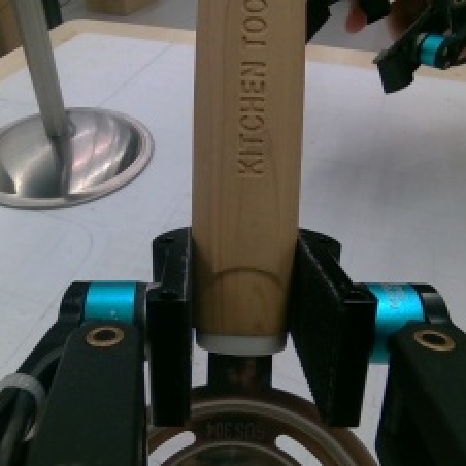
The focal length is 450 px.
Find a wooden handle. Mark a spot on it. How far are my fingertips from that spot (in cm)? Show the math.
Where the fingertips would meet: pixel (236, 275), depth ≈ 11.4 cm
Wooden handle: pixel (250, 27), depth ≈ 8.7 cm
Ahead = object depth − fingertip depth = 8.7 − 11.4 = -2.7 cm
Right of the fingertips ≈ 0.1 cm
Down from the fingertips ≈ -5.0 cm
Straight-line distance = √(ahead² + right² + down²) = √((-2.7)² + 0.1² + (-5.0)²) = 5.7 cm
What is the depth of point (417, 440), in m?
0.06
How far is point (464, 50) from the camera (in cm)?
24.2
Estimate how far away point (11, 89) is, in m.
0.46
